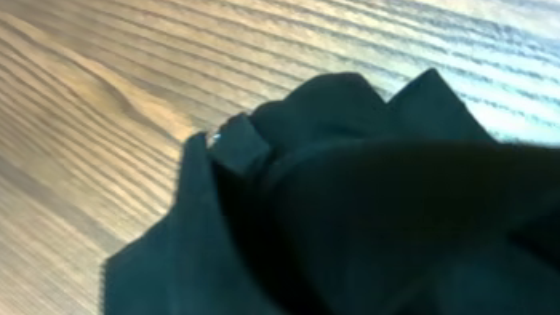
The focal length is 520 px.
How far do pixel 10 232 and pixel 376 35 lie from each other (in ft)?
0.728

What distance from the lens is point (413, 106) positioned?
22.7 centimetres

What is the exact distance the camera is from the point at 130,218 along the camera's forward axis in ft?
0.862

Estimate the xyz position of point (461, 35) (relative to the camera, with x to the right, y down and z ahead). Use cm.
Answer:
(7.6, -5.1, 22.5)

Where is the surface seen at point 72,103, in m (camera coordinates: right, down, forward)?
(-0.112, -0.029, 0.278)

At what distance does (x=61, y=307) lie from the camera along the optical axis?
27.1cm

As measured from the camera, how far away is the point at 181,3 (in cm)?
26.4

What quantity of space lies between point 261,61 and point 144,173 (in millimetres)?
81

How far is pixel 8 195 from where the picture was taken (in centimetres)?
28.6

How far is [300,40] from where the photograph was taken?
24.5 cm

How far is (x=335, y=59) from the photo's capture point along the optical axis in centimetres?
23.9

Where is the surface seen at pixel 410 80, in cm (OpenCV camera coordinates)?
(5.6, -3.3, 23.0)

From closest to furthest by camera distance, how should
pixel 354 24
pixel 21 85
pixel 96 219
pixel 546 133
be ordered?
pixel 546 133 < pixel 354 24 < pixel 96 219 < pixel 21 85

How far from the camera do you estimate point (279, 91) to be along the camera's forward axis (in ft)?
0.806

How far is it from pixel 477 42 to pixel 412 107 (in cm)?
3.8

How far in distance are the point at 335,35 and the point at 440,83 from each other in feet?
0.170

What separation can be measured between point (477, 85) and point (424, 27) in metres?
0.034

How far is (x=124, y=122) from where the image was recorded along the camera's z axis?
0.880 ft

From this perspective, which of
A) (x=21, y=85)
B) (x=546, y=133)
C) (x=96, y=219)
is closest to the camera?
(x=546, y=133)

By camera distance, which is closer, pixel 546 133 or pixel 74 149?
pixel 546 133

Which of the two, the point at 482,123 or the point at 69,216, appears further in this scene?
the point at 69,216

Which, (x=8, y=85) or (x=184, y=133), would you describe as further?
(x=8, y=85)

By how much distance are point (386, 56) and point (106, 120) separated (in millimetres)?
145
